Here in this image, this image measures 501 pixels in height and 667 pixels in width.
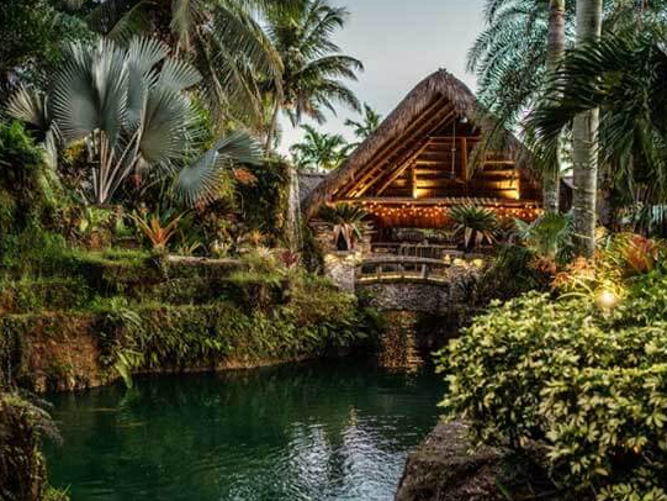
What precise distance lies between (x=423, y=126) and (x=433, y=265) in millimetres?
4780

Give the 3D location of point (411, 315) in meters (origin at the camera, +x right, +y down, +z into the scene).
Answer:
(1.49, 1.24, 13.41)

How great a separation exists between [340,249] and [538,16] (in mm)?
6572

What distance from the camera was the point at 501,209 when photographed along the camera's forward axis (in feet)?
57.8

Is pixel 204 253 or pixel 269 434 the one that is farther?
pixel 204 253

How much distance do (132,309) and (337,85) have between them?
61.2ft

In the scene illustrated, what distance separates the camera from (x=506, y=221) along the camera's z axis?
1730 cm

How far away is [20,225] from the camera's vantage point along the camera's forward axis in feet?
29.2

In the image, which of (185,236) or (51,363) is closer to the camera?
(51,363)

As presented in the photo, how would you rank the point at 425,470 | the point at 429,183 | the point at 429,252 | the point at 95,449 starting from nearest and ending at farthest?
the point at 425,470, the point at 95,449, the point at 429,252, the point at 429,183

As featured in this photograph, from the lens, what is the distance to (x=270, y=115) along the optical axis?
81.9ft

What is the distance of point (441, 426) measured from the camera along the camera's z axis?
499 cm

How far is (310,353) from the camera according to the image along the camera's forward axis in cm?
1142

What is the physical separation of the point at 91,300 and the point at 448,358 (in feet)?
21.6

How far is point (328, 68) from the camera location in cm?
2428

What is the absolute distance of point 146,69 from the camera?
11293mm

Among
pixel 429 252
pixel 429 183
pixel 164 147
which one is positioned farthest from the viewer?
pixel 429 183

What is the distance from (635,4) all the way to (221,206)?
8.72 meters

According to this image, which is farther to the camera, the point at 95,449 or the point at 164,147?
the point at 164,147

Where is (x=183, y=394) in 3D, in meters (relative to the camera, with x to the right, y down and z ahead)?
(-1.95, 1.87, 9.07)

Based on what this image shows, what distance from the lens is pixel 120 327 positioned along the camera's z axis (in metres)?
9.21

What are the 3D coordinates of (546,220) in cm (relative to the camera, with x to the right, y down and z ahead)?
(274, -39, 894)

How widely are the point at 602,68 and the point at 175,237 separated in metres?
8.22
